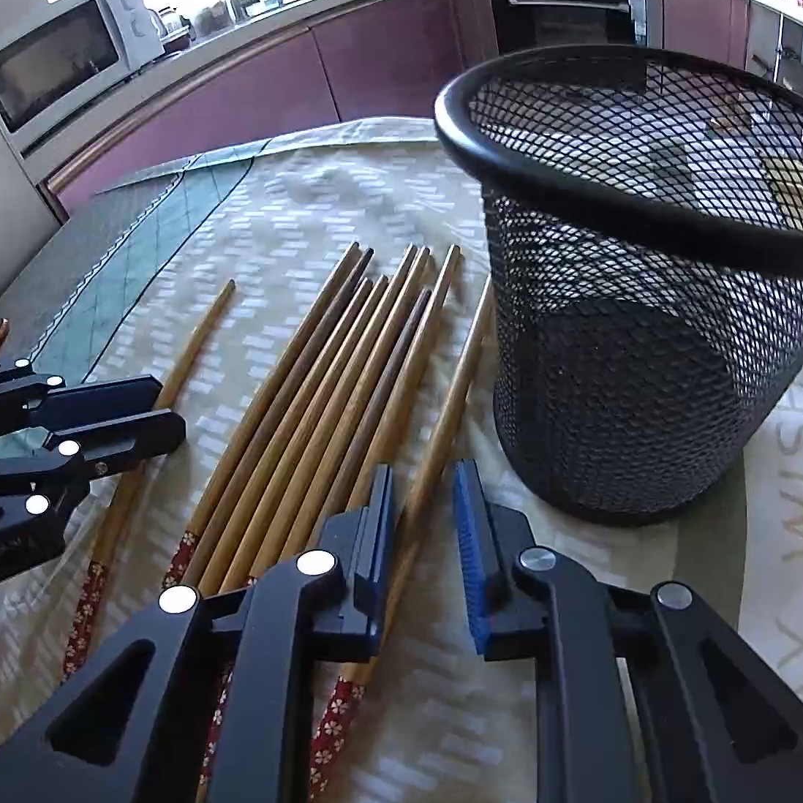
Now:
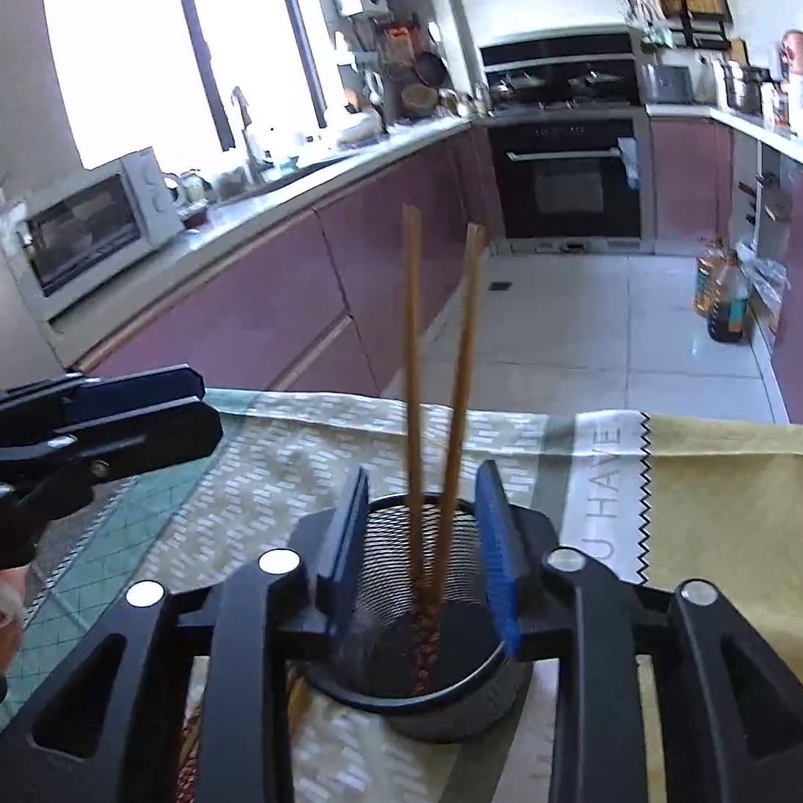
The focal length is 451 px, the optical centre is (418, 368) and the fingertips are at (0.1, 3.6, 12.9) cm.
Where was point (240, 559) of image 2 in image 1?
[254, 299]
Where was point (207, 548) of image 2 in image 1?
[206, 294]
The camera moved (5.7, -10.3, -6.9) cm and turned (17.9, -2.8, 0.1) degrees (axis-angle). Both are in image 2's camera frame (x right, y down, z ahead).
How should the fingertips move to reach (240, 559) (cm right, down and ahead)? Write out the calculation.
Same point in image 1: (254, 299)
Lens distortion: too large to triangulate
Depth ≈ 27.5 cm
Right of the camera ≈ -12.4 cm
Down from the camera ≈ 13.3 cm
From the fingertips = (right, down, depth) - fingertips = (-12.4, 13.3, 27.5) - (0.1, 3.6, 12.9) = (-12.5, 9.7, 14.6) cm
Between the fingers? no
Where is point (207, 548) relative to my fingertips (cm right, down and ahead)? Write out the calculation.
Same point in image 1: (206, 294)
Lens distortion: too large to triangulate
Depth ≈ 28.7 cm
Right of the camera ≈ -15.6 cm
Down from the camera ≈ 13.3 cm
From the fingertips = (right, down, depth) - fingertips = (-15.6, 13.3, 28.7) - (0.1, 3.6, 12.9) = (-15.7, 9.7, 15.8) cm
Between the fingers? no
